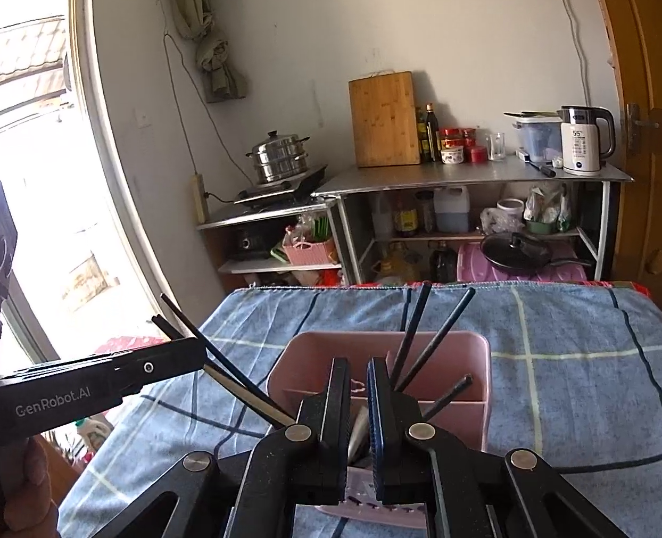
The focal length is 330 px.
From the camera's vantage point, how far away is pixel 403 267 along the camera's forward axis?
1.572 metres

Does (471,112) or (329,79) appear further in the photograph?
(329,79)

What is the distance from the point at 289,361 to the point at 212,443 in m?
0.198

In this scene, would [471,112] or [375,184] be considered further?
[471,112]

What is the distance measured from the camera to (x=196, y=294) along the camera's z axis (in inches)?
60.00

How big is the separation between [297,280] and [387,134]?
88.3 centimetres

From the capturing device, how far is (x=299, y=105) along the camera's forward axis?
1542 millimetres

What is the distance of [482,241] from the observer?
1.240 m

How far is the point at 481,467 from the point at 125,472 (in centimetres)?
44.5

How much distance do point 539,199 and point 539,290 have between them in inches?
40.39

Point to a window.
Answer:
(28, 168)

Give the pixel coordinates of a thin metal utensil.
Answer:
(358, 431)

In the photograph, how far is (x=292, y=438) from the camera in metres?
0.074

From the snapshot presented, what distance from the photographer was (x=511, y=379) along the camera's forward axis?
0.309 metres

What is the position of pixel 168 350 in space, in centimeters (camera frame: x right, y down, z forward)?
(-8.4, 4.0, 15.0)

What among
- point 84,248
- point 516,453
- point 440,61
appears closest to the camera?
point 516,453

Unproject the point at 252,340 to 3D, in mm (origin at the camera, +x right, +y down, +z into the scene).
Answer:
(-127, 114, 508)

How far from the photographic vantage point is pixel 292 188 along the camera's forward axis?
1278mm

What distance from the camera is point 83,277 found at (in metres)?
3.191
